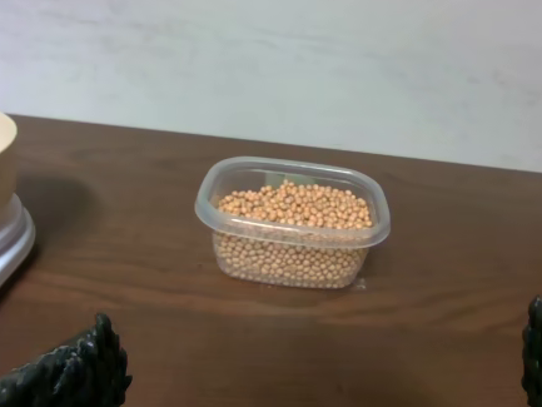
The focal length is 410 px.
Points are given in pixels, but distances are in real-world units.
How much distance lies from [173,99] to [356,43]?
267 millimetres

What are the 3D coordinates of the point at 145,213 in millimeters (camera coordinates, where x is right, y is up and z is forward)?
(-126, -10, 430)

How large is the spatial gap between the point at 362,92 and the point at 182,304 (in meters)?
0.399

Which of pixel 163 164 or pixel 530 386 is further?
pixel 163 164

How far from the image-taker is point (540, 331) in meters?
0.079

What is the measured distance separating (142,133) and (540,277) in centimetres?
53.3

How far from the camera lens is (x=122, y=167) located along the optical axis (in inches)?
20.12

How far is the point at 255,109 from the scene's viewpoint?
0.595 m

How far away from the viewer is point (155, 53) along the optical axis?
0.562 metres

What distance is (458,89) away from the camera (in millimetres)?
566

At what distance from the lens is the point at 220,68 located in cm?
56.8

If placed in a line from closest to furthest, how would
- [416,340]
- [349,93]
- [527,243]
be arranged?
[416,340] → [527,243] → [349,93]

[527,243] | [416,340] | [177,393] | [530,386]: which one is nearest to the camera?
[530,386]

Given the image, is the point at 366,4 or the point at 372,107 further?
the point at 372,107

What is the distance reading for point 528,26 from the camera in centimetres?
52.3

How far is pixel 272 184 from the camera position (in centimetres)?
39.4

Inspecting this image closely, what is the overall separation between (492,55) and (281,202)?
1.334 feet

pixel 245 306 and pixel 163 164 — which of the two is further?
pixel 163 164

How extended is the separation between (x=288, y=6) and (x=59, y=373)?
1.742 ft

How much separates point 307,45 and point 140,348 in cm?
42.9

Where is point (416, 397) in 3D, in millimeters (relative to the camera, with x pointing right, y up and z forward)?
(99, -132, 265)

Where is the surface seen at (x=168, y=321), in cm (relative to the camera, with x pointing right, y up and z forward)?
(-7.6, -8.8, 31.2)

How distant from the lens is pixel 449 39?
1.754 feet
